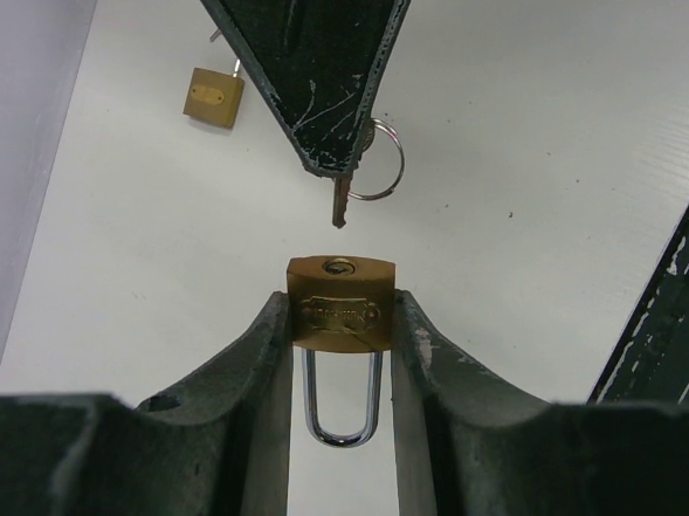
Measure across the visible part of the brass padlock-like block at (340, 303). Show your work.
True size ~ 2.7 cm
Edges: (340, 256), (340, 352)
Size in pixels = 352 - 256 = 96 px
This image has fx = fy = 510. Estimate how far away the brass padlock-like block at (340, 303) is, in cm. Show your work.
Distance = focal length * true size / size in pixels = 510 * 2.7 / 96 = 14.3 cm
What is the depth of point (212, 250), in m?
0.525
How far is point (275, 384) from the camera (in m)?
0.084
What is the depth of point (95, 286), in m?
0.632
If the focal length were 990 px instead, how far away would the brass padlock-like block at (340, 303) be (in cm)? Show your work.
Distance = focal length * true size / size in pixels = 990 * 2.7 / 96 = 27.8 cm
